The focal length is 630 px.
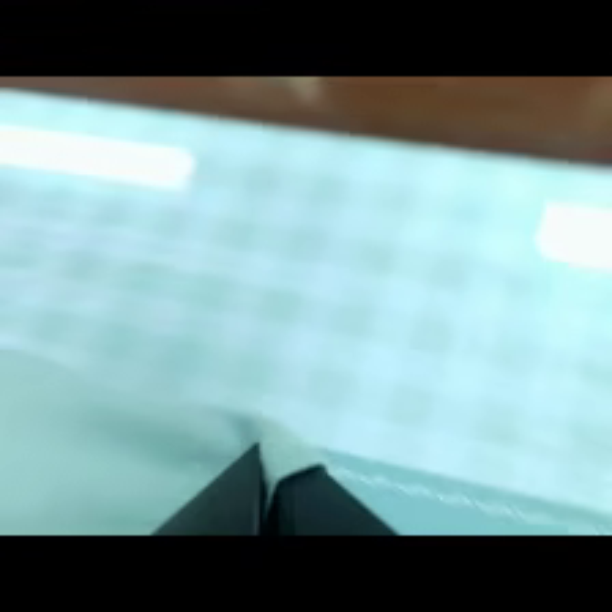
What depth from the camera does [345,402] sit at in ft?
2.017

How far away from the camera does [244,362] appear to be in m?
0.649

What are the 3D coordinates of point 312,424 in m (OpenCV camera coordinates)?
(0.046, 0.083, 0.610)

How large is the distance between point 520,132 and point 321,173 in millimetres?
229

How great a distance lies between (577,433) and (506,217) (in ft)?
0.806

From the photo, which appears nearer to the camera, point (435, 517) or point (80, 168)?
point (435, 517)

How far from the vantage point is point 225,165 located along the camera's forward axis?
76.5cm

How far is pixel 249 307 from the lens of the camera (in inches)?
26.58

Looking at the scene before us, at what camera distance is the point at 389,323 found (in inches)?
25.38

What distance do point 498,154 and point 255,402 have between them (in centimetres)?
39.3

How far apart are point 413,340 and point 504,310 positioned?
0.313 ft

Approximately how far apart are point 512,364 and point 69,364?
0.455 meters

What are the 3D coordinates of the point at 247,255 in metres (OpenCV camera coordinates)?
(-0.021, -0.095, 0.705)

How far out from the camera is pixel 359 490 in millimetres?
579

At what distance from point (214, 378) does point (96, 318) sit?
0.514 ft

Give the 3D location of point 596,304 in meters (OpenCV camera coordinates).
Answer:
(0.326, -0.035, 0.618)

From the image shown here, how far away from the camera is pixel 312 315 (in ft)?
2.165

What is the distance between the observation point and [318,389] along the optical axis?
625 mm

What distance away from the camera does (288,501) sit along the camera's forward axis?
0.154m
